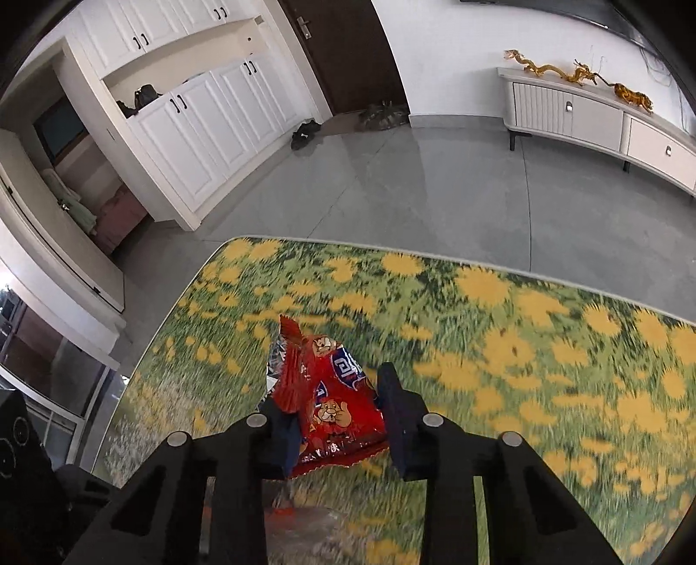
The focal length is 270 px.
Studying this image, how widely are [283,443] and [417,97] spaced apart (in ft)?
5.802

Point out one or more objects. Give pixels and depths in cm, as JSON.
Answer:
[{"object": "red snack bag", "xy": [331, 400], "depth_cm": 10.2}]

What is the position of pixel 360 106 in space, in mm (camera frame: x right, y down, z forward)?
(150, -1744, 1902)

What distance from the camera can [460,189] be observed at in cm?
90.0

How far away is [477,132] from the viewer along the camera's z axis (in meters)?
1.132

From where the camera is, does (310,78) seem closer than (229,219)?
No

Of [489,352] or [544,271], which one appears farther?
[544,271]

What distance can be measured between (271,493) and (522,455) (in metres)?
0.120

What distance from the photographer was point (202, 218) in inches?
62.45

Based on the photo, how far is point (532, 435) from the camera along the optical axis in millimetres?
88

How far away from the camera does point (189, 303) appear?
0.770ft

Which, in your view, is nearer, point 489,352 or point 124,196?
point 489,352

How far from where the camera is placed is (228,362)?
173mm

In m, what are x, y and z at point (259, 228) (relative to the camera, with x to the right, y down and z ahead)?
(-0.409, -0.361, 1.223)

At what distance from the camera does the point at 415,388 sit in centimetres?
12.3

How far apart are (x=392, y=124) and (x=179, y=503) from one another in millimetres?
1888

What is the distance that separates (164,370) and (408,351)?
20.3cm

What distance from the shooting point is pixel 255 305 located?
197mm
